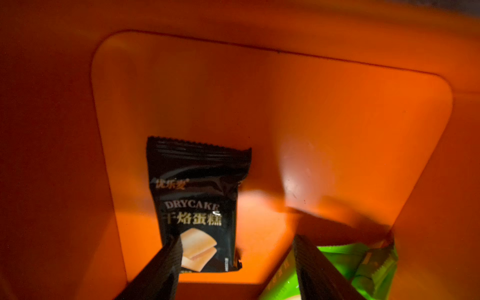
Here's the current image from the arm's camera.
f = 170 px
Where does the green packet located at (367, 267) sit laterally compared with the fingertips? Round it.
right 3 inches
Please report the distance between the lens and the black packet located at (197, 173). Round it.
3 inches
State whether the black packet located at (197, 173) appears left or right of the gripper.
left
